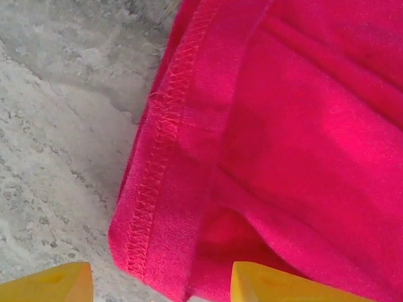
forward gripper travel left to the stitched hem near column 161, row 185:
3.6 centimeters.
